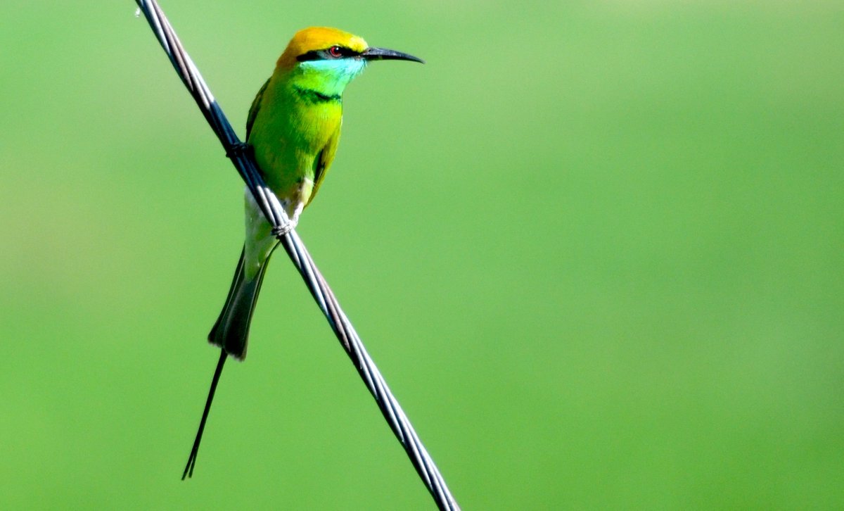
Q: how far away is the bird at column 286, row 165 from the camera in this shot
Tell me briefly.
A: Maybe 570 millimetres.
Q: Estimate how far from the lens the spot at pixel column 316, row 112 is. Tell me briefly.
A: About 566 millimetres.
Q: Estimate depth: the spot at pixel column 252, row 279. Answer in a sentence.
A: The camera is 550 millimetres from the spot at pixel column 252, row 279.
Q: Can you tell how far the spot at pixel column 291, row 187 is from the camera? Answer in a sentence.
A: It's roughly 582 millimetres from the lens.
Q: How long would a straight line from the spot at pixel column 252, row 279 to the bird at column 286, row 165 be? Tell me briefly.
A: Straight line: 54 millimetres.
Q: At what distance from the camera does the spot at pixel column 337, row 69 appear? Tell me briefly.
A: Roughly 564 millimetres.
